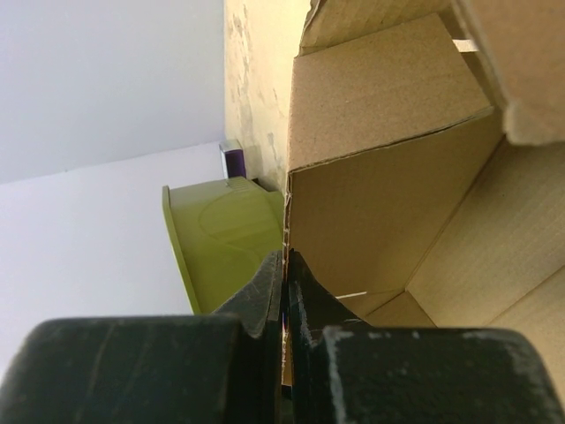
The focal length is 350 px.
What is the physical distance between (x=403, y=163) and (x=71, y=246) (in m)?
0.819

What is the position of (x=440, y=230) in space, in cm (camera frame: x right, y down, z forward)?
(8.4, 0.7, 19.2)

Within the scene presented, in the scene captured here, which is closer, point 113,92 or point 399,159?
point 399,159

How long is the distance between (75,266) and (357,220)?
2.547ft

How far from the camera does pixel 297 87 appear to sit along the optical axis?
0.111 metres

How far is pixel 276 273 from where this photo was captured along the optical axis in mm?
116

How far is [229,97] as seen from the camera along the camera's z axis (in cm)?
70.5

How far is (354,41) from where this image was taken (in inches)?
4.50

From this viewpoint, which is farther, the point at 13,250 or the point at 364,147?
the point at 13,250

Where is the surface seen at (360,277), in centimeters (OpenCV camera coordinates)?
(4.4, 3.7, 21.3)

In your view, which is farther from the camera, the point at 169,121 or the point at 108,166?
the point at 108,166

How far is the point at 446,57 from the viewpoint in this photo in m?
0.101

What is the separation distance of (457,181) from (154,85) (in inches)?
25.33

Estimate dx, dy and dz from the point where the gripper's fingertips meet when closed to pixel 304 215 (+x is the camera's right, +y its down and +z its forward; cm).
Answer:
(0.8, -1.9, 0.0)

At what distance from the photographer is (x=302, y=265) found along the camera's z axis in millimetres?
126

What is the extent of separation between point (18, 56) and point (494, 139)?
0.644 meters

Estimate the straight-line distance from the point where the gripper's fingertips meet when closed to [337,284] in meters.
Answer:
0.074

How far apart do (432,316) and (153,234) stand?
27.98 inches

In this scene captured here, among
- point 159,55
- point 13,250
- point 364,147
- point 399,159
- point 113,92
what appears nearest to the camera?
point 364,147

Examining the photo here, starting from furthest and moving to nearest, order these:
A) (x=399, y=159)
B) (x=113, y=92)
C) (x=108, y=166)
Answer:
(x=108, y=166) > (x=113, y=92) > (x=399, y=159)

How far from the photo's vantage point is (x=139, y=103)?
2.255 ft

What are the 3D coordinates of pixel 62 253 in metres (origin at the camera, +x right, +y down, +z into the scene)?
(-0.498, 0.080, 0.752)

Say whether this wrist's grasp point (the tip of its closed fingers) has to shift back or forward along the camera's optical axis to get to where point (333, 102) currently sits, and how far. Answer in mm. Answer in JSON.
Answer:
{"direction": "back", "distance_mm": 45}

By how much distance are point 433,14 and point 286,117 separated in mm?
309

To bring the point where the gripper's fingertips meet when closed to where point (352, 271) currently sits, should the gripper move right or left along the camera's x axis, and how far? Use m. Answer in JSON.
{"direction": "right", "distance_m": 0.038}

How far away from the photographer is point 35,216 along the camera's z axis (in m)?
0.766

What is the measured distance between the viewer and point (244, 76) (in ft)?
1.795
